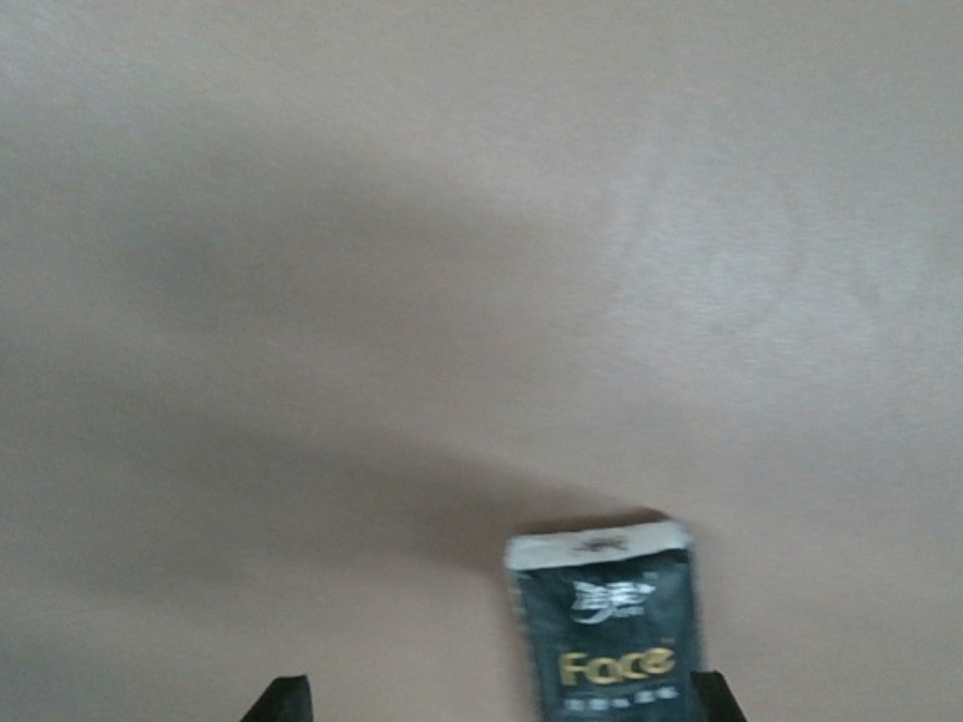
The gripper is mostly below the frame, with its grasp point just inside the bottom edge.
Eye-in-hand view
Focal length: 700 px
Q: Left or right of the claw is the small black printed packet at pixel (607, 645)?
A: Right
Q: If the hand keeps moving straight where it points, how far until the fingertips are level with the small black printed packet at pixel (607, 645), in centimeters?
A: Approximately 3.2 centimeters
